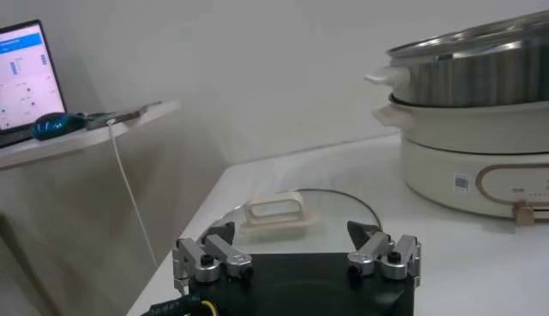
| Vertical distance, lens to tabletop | 24.6 cm |
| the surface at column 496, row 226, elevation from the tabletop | 0.0 cm |
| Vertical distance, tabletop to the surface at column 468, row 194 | 3.7 cm |
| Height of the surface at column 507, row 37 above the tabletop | 21.5 cm |
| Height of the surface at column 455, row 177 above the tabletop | 5.8 cm |
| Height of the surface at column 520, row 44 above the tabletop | 20.7 cm |
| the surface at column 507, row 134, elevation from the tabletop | 11.6 cm |
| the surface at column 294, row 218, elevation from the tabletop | 3.3 cm |
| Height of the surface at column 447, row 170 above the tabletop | 6.4 cm |
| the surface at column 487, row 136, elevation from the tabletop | 11.3 cm |
